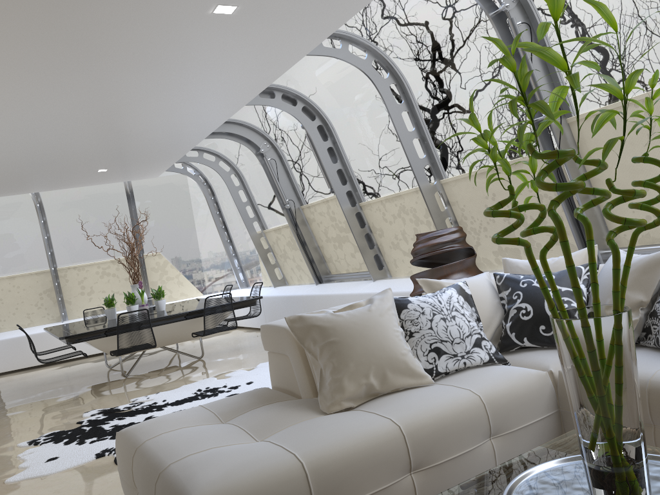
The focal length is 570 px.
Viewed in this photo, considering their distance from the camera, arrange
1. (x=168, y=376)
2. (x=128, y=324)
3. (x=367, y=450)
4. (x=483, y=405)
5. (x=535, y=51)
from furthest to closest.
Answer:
(x=168, y=376), (x=128, y=324), (x=483, y=405), (x=367, y=450), (x=535, y=51)

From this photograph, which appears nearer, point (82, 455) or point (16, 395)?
point (82, 455)

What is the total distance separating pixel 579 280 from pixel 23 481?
386 centimetres

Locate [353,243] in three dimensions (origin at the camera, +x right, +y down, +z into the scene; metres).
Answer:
(0.32, -0.05, 7.76)

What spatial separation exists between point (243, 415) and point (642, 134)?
335 cm

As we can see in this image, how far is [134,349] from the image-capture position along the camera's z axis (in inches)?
254

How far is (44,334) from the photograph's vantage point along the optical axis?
1024 centimetres

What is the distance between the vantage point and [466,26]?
16.0 ft

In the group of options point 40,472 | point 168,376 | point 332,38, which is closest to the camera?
point 40,472

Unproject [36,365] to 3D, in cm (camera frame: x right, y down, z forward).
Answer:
(-547, 220, 1065)

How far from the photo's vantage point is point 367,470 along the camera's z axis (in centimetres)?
222

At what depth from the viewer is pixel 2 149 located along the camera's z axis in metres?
6.25

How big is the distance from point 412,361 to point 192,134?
5110 millimetres

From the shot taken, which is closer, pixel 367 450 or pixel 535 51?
pixel 535 51

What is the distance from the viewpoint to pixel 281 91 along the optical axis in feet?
22.5

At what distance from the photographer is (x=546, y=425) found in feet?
8.96

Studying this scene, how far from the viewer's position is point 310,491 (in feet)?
6.87

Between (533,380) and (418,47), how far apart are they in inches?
143

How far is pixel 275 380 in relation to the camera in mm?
3428

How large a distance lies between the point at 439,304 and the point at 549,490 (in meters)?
1.47

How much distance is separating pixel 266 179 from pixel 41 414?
4.64 m

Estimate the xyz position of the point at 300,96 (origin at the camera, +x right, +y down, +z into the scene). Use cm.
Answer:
(-36, -183, 692)

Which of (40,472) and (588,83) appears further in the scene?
(588,83)
